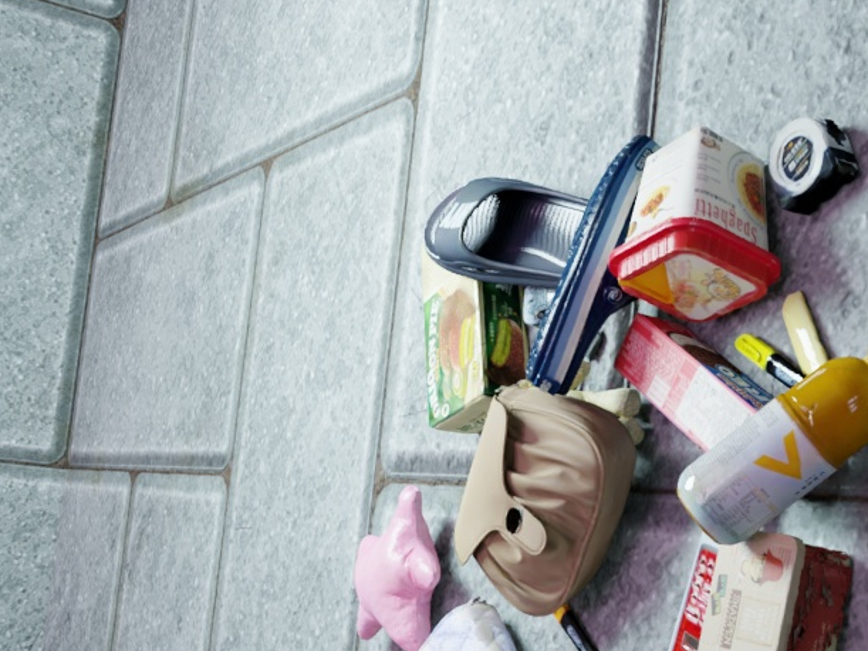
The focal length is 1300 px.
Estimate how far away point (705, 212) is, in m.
1.017
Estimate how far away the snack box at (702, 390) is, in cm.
106.8
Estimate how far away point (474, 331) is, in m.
1.366
